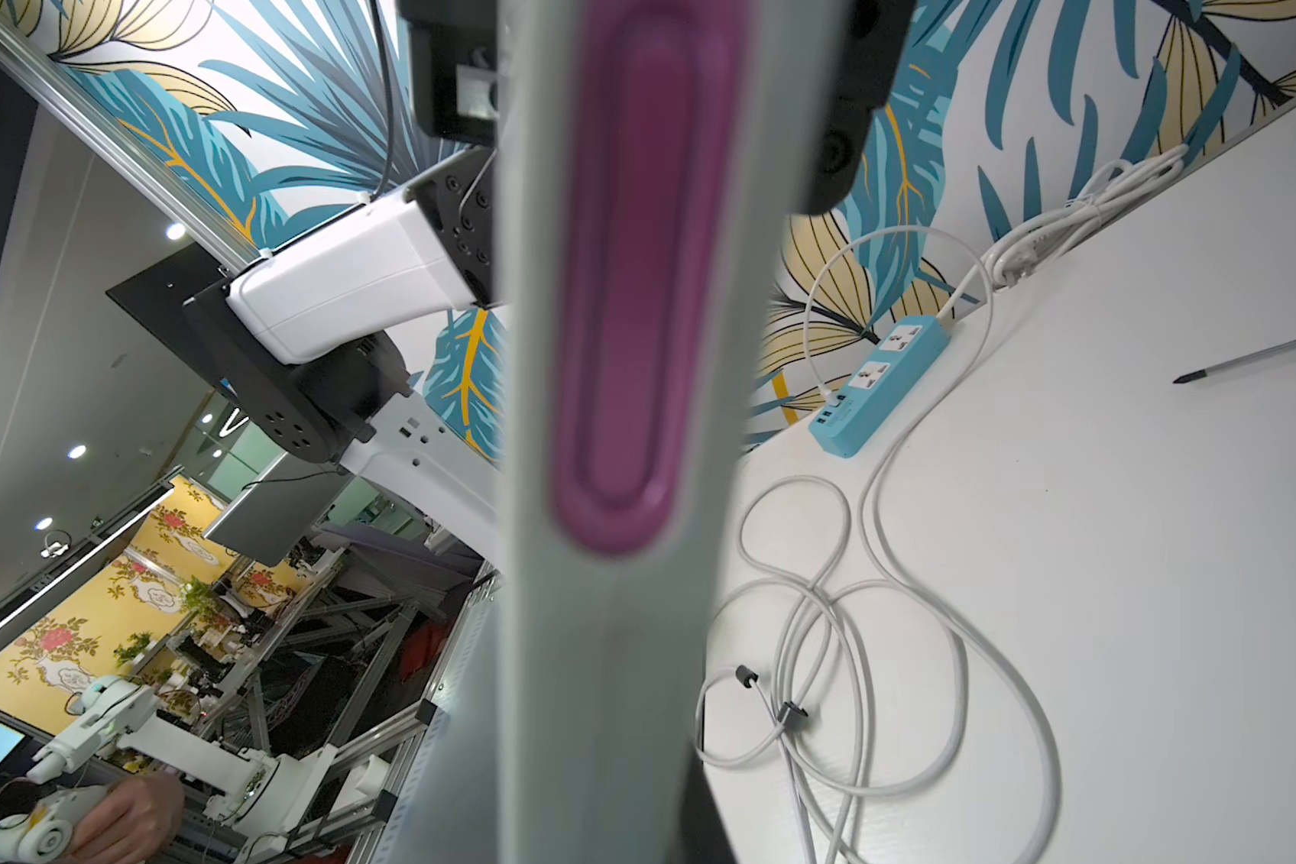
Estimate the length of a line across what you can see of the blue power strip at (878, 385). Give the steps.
Real size ~ 16.2 cm
Endpoints: (824, 448), (935, 321)
Apparent size = sqrt((935 - 824)**2 + (448 - 321)**2) = 169 px
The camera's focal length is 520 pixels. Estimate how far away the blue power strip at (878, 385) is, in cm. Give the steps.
Distance = focal length * real size / apparent size = 520 * 16.2 / 169 = 49.8 cm
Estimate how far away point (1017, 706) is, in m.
0.287
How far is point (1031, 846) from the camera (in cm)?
24.6
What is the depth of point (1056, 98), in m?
0.491
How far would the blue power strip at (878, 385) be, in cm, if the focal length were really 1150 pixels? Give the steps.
Distance = focal length * real size / apparent size = 1150 * 16.2 / 169 = 110.2 cm
